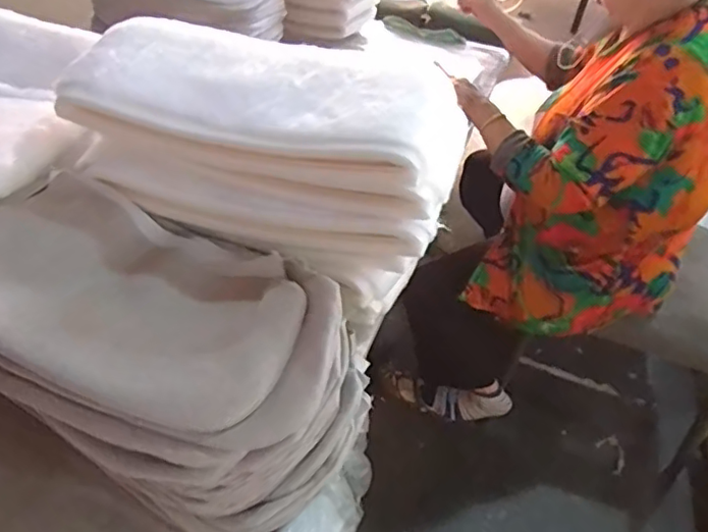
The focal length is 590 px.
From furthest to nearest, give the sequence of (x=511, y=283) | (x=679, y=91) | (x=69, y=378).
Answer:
1. (x=511, y=283)
2. (x=679, y=91)
3. (x=69, y=378)

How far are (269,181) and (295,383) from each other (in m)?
0.259

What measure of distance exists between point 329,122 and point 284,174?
9.1cm

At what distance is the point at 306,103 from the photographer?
67.8 centimetres

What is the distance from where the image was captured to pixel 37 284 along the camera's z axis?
634 mm

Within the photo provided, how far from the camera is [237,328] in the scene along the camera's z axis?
2.032ft

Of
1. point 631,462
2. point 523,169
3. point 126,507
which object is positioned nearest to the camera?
point 126,507

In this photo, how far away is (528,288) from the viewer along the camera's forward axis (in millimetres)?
1267

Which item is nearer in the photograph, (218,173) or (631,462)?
(218,173)

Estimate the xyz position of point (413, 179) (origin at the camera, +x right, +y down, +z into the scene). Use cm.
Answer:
(6.2, -9.3, 63.2)

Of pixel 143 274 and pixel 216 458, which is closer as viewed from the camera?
pixel 216 458

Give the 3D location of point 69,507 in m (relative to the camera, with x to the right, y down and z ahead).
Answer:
(-0.309, 0.260, 0.629)

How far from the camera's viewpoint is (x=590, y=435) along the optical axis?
160.3cm

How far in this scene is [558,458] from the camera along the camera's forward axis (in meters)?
1.558

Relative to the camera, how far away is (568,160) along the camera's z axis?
3.436ft

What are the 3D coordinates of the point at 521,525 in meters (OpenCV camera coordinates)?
(0.387, 0.605, 1.438)

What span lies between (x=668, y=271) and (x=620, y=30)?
0.480 metres

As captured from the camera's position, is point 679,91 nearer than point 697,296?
Yes

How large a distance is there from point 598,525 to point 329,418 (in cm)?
108.3

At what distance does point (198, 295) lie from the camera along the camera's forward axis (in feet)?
2.274

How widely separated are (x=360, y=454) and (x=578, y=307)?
57.4cm

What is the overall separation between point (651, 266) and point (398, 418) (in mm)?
728

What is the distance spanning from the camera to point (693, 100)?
0.962 meters
